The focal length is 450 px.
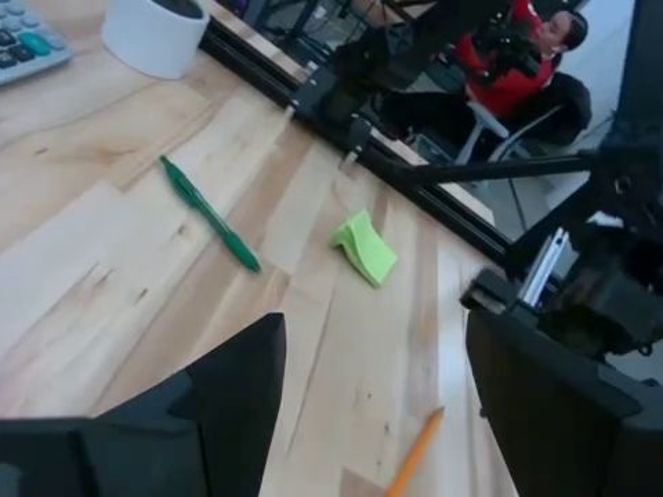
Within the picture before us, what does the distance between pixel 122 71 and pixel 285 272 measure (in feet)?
0.933

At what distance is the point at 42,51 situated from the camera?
15.69 inches

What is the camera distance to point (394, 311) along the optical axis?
0.474m

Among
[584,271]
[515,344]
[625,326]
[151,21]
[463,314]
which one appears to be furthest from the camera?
[463,314]

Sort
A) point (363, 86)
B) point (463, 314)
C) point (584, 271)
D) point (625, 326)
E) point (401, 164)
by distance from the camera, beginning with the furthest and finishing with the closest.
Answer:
point (401, 164)
point (363, 86)
point (463, 314)
point (584, 271)
point (625, 326)

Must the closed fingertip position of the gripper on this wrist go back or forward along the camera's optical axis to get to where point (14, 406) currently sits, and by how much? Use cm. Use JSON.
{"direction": "forward", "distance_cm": 11.9}

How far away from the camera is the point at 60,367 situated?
0.252 meters

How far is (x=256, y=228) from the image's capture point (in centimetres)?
43.3

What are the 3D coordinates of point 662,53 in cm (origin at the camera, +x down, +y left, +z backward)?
(-15.5, -26.2, -35.1)

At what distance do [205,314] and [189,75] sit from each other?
13.83 inches

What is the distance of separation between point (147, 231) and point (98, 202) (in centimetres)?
4.2

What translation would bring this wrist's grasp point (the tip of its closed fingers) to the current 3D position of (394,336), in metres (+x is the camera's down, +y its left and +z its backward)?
(0.068, -0.052, -0.338)

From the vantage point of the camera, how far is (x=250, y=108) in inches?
23.09

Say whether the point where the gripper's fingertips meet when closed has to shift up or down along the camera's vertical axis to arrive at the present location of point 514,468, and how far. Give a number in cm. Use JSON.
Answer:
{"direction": "down", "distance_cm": 2.2}

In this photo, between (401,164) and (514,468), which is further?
(401,164)

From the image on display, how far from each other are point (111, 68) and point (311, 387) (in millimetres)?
386

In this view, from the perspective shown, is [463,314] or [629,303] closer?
[629,303]

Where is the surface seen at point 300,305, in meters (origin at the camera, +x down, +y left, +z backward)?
(0.051, 0.028, -0.398)

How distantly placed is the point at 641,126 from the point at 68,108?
1.587ft

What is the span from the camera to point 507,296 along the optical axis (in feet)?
1.114

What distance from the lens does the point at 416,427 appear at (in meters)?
0.382

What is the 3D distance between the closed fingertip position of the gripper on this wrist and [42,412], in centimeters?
21.6

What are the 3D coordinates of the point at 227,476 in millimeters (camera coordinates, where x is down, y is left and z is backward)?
(35, 16, -67)

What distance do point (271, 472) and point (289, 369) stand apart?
0.080 metres

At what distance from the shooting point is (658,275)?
34.1cm

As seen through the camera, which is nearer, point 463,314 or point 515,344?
point 515,344

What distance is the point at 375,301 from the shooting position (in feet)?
1.528
